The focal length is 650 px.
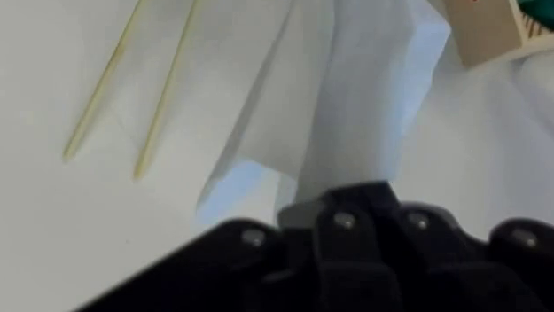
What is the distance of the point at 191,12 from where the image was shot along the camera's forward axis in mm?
360

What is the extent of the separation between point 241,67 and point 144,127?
6.7 cm

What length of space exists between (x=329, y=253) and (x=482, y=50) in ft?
1.003

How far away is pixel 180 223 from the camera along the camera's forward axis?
0.369 metres

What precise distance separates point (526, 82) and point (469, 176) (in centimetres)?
6.7

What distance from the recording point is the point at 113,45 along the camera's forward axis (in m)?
0.367

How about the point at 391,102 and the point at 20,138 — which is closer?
the point at 391,102

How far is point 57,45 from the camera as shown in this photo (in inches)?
14.16

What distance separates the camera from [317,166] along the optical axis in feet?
0.532

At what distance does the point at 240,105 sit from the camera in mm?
382

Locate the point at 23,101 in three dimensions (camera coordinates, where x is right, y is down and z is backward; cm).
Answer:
(-14.2, -3.0, -35.3)

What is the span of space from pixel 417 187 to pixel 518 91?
0.093 meters

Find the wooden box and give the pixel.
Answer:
(487, 17)

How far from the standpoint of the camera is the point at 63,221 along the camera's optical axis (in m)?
0.354

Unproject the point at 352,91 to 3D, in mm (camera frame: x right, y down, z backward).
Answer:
(18, -16, -163)

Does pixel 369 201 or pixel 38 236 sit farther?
pixel 38 236

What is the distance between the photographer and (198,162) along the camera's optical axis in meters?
0.373

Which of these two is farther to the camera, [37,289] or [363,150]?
[37,289]

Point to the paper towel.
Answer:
(347, 57)
